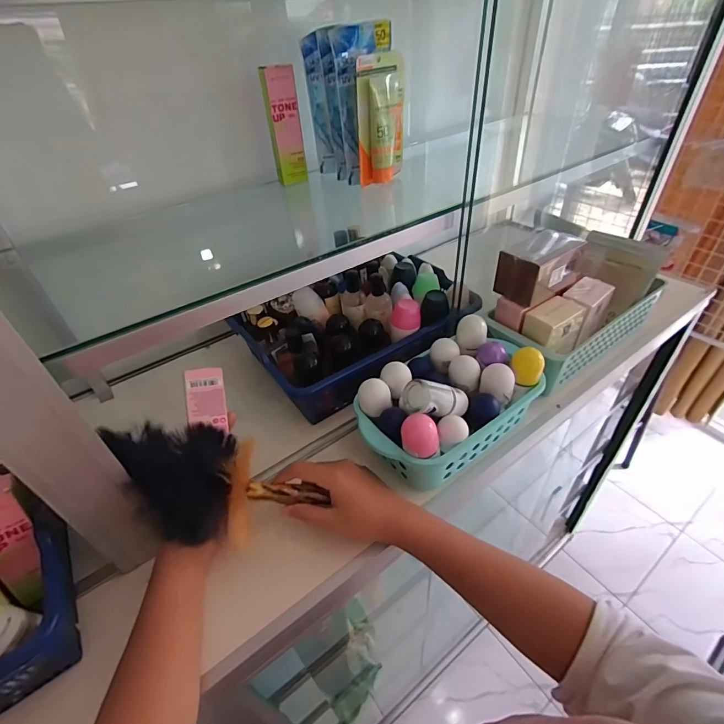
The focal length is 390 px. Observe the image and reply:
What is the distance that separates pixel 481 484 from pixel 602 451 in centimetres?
61.9

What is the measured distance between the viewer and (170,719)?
0.30 meters

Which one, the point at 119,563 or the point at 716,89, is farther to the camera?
the point at 716,89

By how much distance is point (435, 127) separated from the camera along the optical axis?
41.86 inches

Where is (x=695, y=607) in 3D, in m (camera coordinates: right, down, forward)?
(1.018, 0.749, 1.195)

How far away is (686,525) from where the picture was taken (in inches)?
53.22

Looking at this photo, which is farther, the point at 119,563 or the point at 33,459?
the point at 119,563

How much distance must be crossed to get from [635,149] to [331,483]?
159.0cm

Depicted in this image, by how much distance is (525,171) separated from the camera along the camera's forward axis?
1.53 meters

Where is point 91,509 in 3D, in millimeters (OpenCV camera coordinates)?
(-244, 133, 353)

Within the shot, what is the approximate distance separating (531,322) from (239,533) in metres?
0.44

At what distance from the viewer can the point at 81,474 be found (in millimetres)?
330

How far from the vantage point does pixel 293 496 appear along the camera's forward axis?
0.42 m

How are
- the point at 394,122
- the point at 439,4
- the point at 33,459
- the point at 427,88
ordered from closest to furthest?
the point at 33,459 < the point at 394,122 < the point at 439,4 < the point at 427,88

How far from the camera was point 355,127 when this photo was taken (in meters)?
0.51

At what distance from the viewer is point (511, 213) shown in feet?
3.23

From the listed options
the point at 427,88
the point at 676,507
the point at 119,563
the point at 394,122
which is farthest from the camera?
the point at 676,507

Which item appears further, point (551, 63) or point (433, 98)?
point (551, 63)

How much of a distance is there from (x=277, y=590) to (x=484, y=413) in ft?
0.95

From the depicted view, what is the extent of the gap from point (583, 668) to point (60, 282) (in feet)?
2.44

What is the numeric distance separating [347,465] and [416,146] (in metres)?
1.03

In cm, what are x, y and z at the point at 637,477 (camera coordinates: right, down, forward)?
(103.5, 43.5, 147.0)

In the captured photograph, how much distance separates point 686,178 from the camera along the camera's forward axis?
3.881ft
